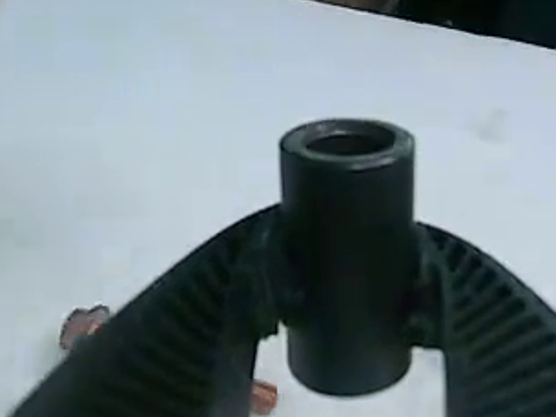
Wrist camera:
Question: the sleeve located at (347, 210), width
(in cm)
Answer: 2.0

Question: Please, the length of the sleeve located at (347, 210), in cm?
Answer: 4.2

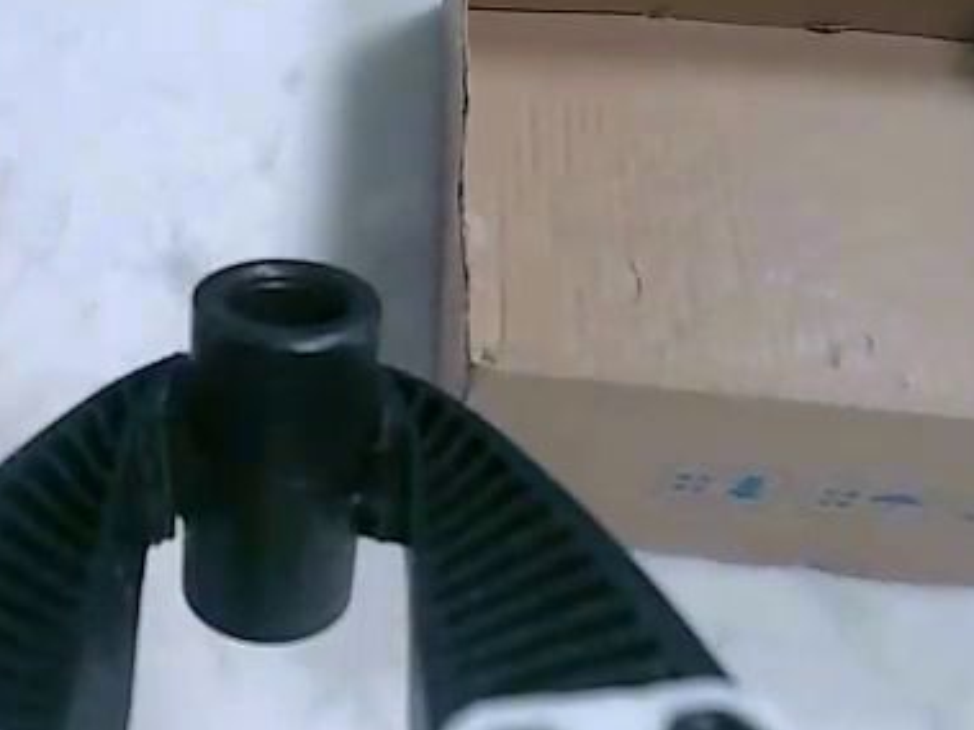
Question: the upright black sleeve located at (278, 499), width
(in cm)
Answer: 2.5

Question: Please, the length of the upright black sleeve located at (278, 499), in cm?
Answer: 4.1

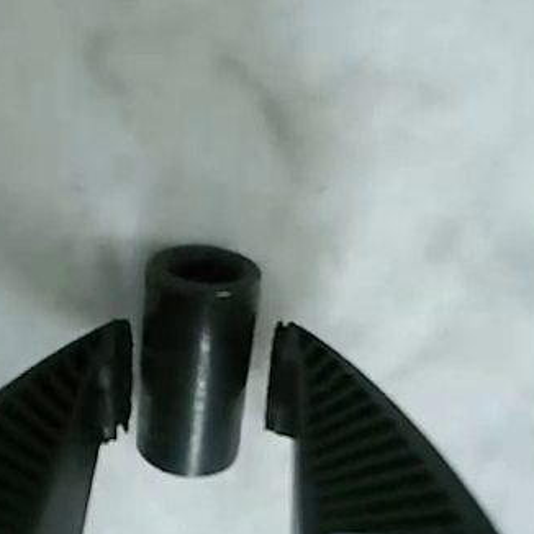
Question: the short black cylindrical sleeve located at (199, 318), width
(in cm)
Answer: 2.0

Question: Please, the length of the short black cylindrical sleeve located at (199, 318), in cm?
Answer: 4.4

